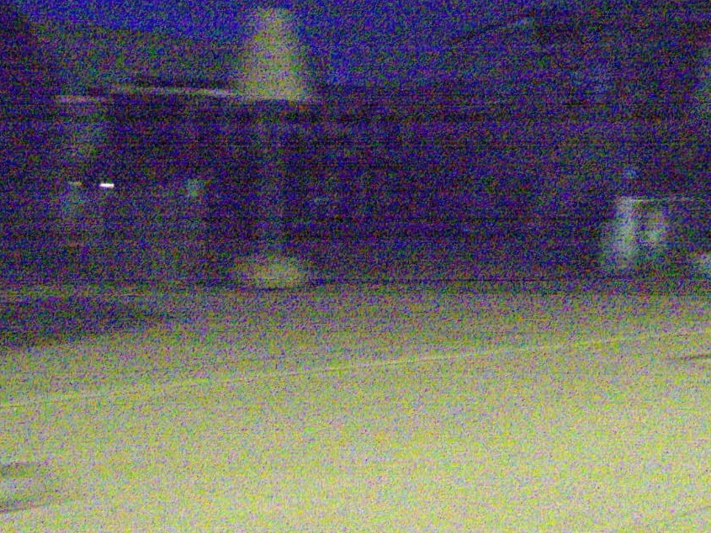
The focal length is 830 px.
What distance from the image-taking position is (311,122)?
45092 millimetres

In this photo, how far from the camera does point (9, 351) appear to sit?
320 inches

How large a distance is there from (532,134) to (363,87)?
14.5 m

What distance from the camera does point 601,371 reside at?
7.84m

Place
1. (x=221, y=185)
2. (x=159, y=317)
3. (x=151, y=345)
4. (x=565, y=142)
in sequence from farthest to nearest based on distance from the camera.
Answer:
(x=221, y=185), (x=565, y=142), (x=159, y=317), (x=151, y=345)

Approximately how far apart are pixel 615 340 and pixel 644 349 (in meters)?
0.47

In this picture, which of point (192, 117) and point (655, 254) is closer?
point (655, 254)

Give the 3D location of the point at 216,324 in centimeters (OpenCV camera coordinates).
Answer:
(-175, 70, 1034)

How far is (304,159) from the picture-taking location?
43845mm

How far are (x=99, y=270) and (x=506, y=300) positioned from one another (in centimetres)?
948

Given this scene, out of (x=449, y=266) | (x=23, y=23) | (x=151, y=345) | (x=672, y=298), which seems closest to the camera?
(x=151, y=345)

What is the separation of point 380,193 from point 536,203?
13.6 metres

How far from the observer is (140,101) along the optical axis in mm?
42090

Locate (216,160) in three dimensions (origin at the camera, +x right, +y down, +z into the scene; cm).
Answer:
(-734, -535, 4311)

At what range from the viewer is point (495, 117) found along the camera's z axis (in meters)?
38.7

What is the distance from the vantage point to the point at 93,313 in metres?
11.2

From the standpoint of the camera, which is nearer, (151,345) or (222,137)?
(151,345)

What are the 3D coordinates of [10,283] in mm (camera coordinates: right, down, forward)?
(-6275, 313, 14712)

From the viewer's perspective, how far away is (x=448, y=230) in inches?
1703

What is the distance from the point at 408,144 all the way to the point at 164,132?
45.1 ft

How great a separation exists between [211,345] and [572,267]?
47.1ft

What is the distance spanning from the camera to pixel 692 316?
11.9 metres

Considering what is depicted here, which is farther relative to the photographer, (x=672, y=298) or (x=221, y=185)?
(x=221, y=185)
